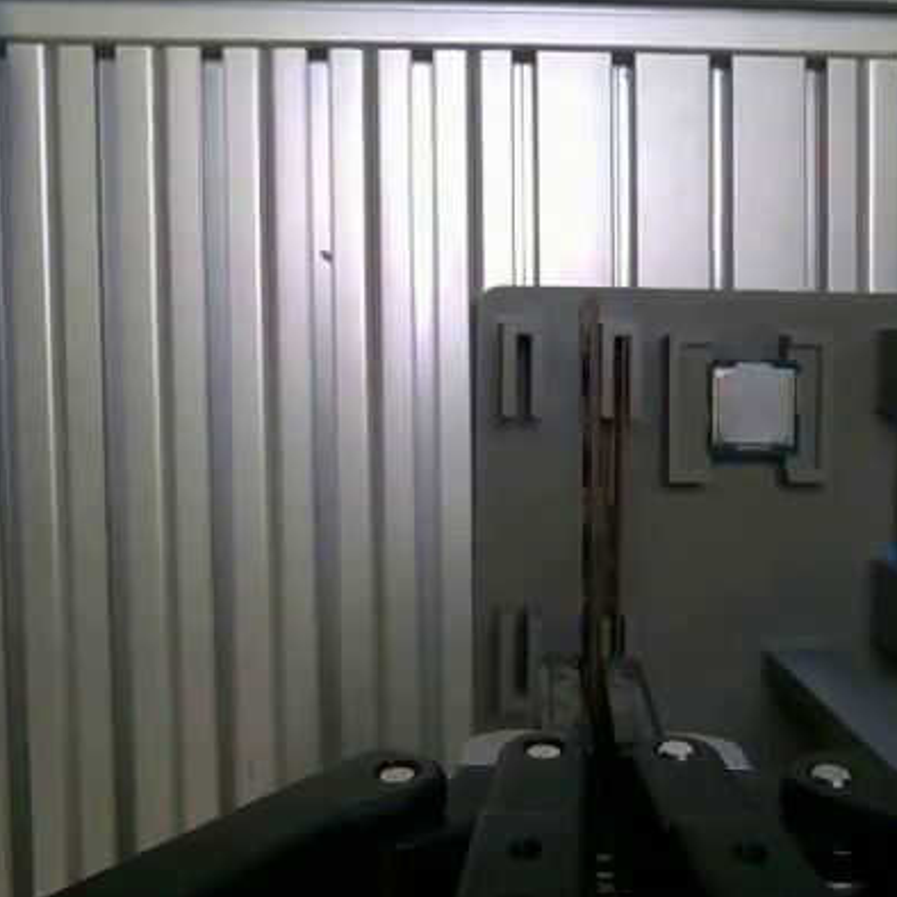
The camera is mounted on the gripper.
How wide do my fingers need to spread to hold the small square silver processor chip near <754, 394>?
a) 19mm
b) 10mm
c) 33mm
c) 33mm

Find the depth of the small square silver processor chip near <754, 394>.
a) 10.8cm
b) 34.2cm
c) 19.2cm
b) 34.2cm

